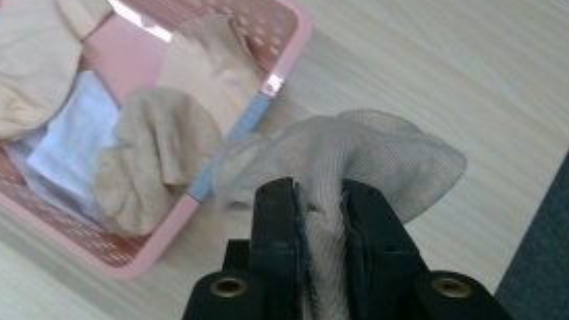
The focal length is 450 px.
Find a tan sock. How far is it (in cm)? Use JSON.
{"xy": [210, 67], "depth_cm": 37.1}
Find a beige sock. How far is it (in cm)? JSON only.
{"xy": [55, 7], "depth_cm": 36.9}
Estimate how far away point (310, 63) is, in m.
0.384
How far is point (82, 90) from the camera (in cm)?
34.6
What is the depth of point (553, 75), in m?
0.395
